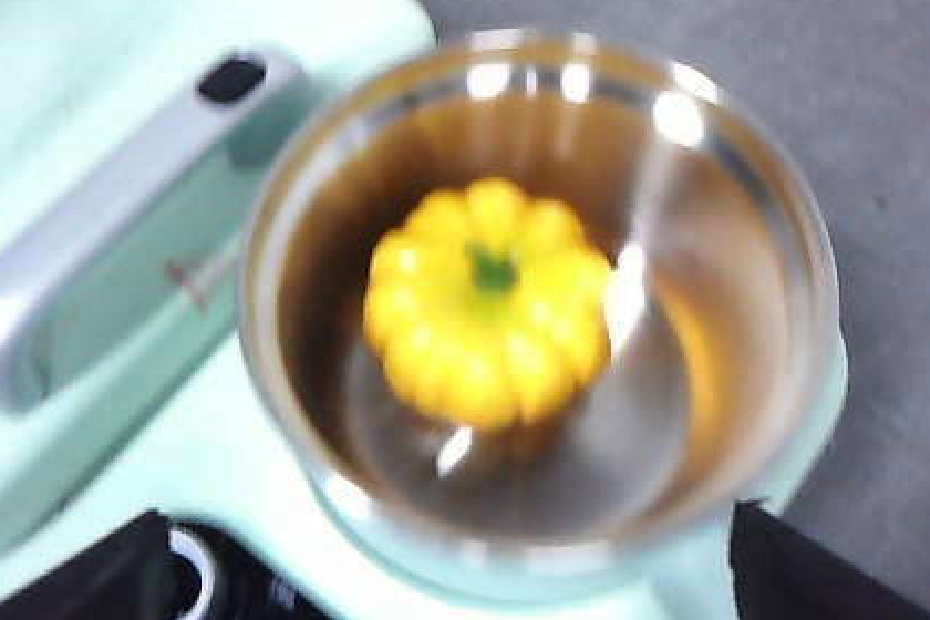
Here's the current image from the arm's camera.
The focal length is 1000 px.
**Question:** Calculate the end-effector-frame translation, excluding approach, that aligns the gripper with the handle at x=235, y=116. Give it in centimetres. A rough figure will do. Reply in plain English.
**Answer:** 6 cm left and 1 cm up to line up with the handle at x=235, y=116.

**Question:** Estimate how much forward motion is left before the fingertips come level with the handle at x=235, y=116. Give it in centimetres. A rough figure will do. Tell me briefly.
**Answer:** 20 cm more.

